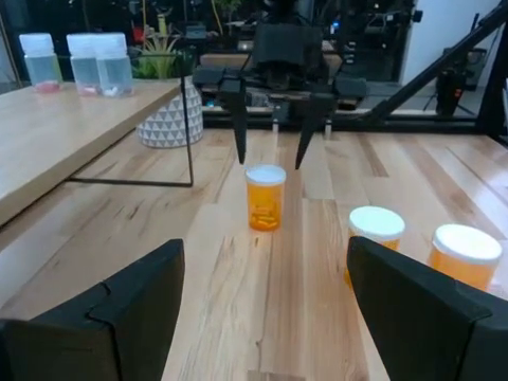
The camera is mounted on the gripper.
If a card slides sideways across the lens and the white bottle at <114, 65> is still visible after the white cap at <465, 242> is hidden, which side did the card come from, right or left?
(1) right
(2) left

(1) right

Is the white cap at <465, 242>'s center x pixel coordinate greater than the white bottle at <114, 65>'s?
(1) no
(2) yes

(2) yes

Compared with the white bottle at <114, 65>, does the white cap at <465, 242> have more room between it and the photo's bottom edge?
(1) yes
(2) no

(2) no

